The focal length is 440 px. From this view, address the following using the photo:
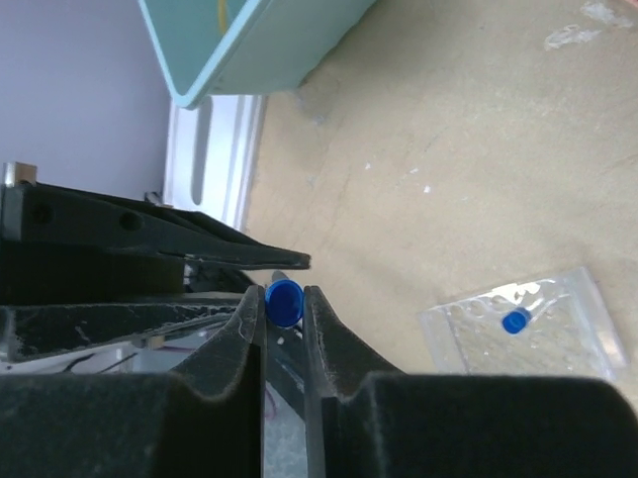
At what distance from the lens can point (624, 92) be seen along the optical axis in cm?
29.9

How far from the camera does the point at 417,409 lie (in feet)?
0.108

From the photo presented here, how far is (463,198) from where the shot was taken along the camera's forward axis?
387mm

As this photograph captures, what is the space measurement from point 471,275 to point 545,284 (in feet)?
0.195

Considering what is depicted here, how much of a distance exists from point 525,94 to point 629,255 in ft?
0.446

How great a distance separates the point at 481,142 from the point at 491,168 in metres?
0.023

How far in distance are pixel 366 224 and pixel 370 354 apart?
38.4 centimetres

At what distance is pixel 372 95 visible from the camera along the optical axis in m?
0.437

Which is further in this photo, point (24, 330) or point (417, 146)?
point (417, 146)

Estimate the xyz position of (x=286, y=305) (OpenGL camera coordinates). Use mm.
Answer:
(-10, -21, -136)

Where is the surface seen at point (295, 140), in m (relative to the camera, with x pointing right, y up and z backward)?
(-0.029, 0.116, -0.523)

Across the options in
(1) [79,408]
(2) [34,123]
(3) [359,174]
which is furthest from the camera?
(2) [34,123]

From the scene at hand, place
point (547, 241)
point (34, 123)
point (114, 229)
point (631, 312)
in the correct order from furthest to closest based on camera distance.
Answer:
point (34, 123)
point (547, 241)
point (631, 312)
point (114, 229)

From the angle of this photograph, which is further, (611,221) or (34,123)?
(34,123)

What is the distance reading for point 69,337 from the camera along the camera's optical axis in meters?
0.165

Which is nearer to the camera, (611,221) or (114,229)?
(114,229)

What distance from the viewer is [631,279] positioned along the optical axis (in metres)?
0.311

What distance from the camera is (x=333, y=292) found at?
0.515m

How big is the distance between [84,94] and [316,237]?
0.449 m

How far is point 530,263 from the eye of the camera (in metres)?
0.356

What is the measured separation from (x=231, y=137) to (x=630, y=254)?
0.456 m

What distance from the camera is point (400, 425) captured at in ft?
0.106

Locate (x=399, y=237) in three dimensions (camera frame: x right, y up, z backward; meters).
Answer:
(0.079, 0.001, -0.440)
